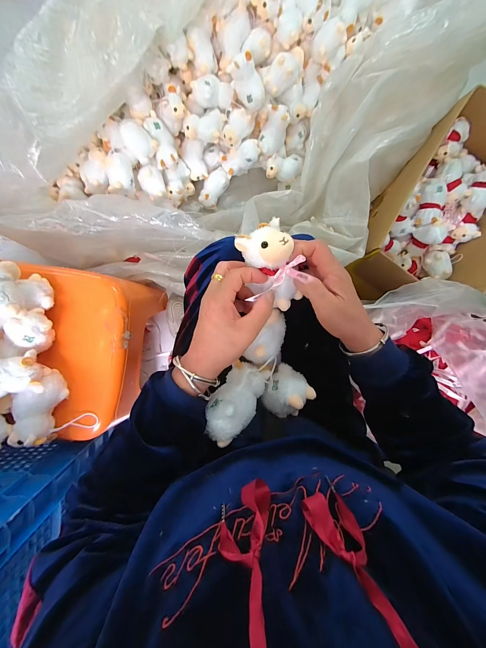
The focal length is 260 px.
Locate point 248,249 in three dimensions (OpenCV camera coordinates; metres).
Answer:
(0.006, -0.088, 0.305)

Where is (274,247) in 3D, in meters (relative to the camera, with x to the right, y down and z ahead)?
(0.036, -0.086, 0.294)

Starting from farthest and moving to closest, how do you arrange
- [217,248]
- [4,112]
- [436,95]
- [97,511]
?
[436,95]
[4,112]
[217,248]
[97,511]

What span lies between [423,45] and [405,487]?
35.57 inches

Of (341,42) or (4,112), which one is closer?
(4,112)

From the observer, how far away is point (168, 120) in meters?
0.675

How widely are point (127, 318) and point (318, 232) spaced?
47.6 centimetres

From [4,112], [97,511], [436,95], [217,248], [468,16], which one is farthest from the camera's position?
[436,95]

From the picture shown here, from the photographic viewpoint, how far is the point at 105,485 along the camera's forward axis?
286mm

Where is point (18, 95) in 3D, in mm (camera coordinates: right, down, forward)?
(-429, -436, 494)

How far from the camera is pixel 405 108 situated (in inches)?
29.18

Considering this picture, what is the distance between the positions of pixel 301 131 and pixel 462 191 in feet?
1.589

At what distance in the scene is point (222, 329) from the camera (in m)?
0.291

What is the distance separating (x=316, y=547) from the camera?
0.213 meters

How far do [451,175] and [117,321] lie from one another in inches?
36.49

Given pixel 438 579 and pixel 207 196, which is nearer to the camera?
pixel 438 579

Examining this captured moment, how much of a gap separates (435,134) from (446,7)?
0.237 m

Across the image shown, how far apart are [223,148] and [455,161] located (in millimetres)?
658

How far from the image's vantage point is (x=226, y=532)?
0.712 ft

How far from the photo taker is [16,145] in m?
0.530

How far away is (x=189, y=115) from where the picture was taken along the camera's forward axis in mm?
677

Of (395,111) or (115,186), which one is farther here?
(395,111)

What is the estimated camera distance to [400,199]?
0.642 meters
